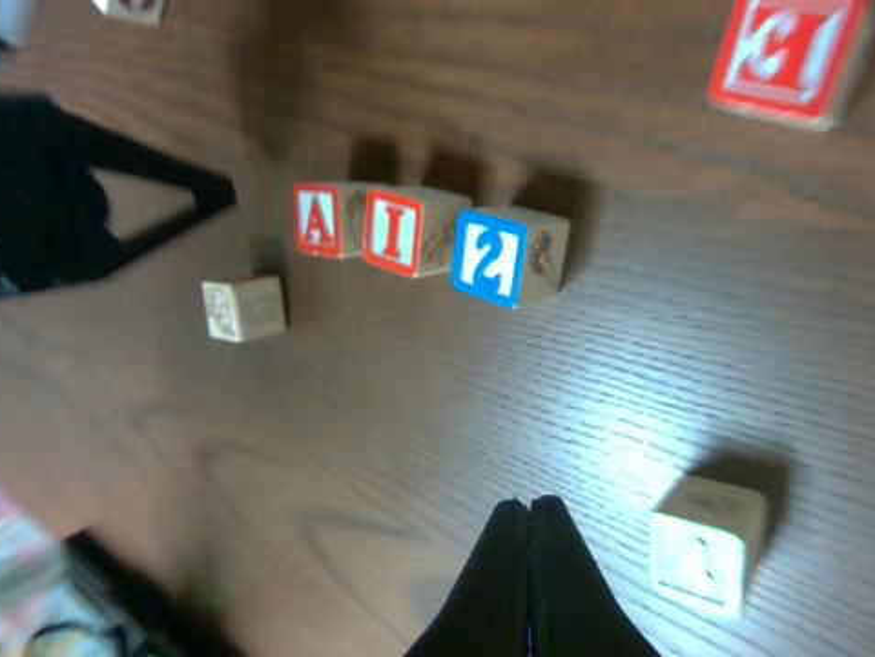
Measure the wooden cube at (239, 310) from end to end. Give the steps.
Actual size ≈ 3.8 cm
Endpoints: (206, 313), (282, 308)
Size in pixels = √((282 − 206)² + (313 − 308)²) = 76 px
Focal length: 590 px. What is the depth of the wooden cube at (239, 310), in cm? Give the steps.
Depth = focal length × actual size / size in pixels = 590 × 3.8 / 76 = 29.5 cm
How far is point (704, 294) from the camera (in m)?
0.198
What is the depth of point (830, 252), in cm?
17.5
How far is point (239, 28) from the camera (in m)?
0.301
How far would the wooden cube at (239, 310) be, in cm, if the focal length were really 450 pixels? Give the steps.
Depth = focal length × actual size / size in pixels = 450 × 3.8 / 76 = 22.5 cm
